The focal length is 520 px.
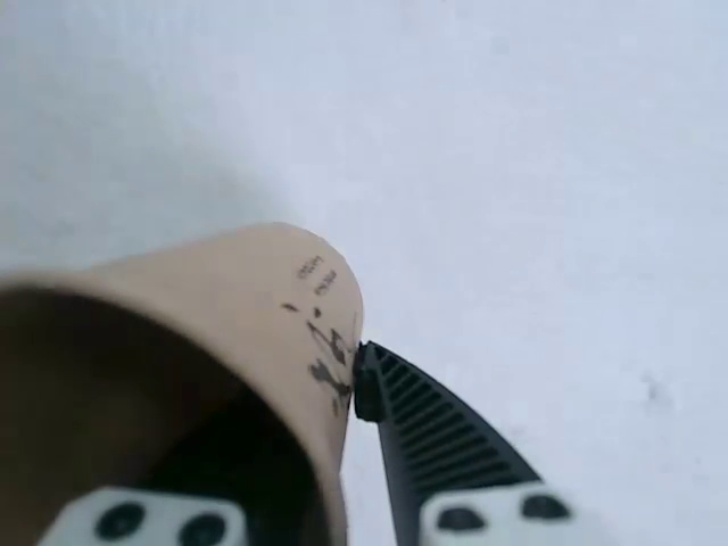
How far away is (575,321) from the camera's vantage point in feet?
0.69

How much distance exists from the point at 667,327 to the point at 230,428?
19.4cm

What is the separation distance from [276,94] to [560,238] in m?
0.12

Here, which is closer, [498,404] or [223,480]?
[223,480]

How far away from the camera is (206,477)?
8.2 centimetres

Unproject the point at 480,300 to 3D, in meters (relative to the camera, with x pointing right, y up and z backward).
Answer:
(0.049, -0.014, -0.207)

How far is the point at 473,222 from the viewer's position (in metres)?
0.20

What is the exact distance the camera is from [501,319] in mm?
209

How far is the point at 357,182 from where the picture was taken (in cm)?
19.1

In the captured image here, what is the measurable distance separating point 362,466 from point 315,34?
0.570 ft

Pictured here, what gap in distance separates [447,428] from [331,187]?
0.11 m

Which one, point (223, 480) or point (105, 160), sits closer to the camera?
point (223, 480)

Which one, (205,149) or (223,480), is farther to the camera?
(205,149)

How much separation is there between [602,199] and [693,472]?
138 mm

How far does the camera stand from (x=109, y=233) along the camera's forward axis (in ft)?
0.62

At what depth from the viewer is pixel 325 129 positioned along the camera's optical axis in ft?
0.61

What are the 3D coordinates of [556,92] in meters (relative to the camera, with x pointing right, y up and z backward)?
(0.072, 0.062, -0.187)

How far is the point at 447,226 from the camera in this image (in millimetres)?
198

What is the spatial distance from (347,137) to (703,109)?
0.13m

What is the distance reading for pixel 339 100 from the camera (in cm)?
18.3

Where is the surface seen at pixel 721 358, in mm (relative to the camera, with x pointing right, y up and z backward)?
(155, -40, -221)
